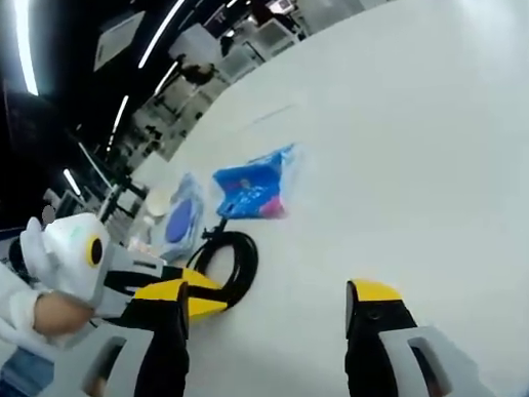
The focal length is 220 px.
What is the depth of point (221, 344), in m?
0.174
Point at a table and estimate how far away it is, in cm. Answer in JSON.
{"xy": [435, 130], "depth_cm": 15.6}
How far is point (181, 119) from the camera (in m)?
4.416
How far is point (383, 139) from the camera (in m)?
0.200
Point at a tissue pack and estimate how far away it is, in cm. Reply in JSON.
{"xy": [255, 184], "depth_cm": 29.3}
